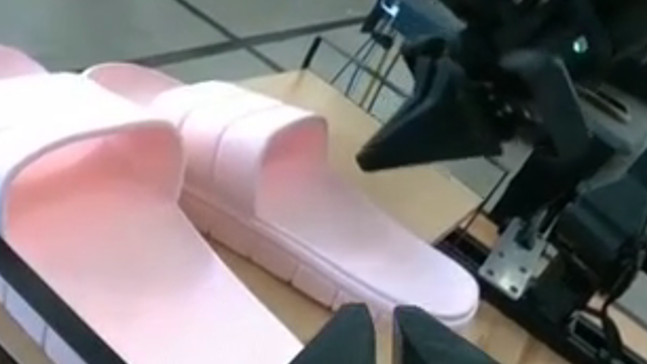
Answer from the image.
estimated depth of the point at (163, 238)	31.2 cm.
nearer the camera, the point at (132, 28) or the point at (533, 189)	The point at (533, 189).
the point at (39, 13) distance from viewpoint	263.3 cm.
